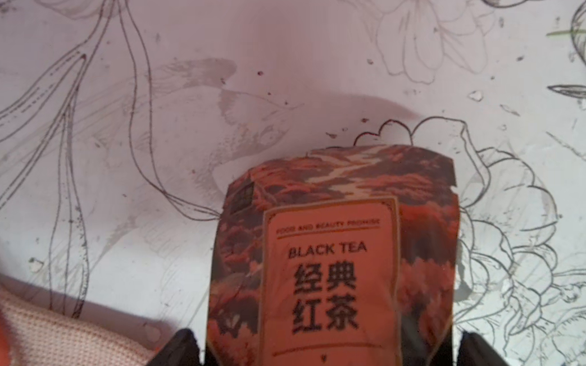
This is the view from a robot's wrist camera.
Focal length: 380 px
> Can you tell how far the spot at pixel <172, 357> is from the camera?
9.0 cm
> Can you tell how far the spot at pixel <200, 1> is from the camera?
11.8 cm
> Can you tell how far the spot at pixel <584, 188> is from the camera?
12.8 cm
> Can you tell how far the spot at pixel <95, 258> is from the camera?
13.9 cm
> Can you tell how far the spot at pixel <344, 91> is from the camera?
12.3 cm
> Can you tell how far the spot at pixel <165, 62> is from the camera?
12.3 cm
